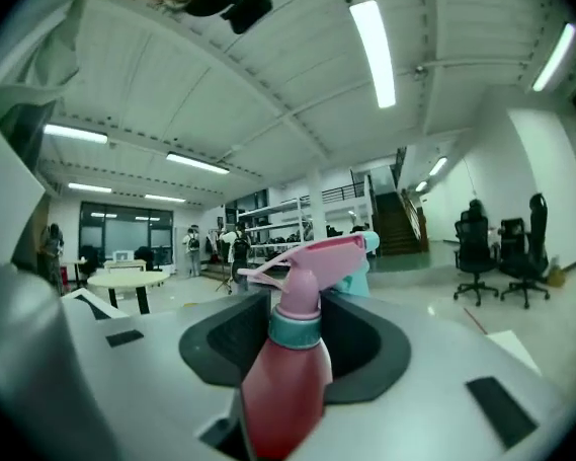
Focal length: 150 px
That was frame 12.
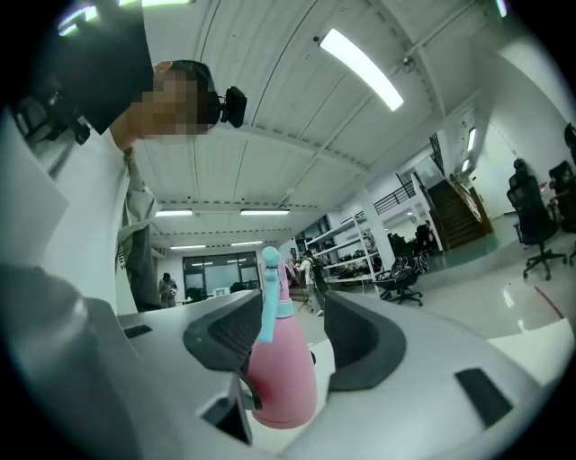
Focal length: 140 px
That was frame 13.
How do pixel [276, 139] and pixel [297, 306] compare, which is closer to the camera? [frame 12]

Pixel [297, 306].

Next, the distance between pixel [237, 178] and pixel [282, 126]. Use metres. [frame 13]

1.31 metres.

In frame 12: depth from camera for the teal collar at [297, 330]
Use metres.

0.09 metres.

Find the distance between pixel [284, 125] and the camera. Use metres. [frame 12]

2.25 metres.

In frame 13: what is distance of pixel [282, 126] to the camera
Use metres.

1.70 metres.

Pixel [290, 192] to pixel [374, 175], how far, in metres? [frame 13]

2.16 metres.

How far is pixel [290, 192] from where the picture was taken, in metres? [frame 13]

3.32 metres.

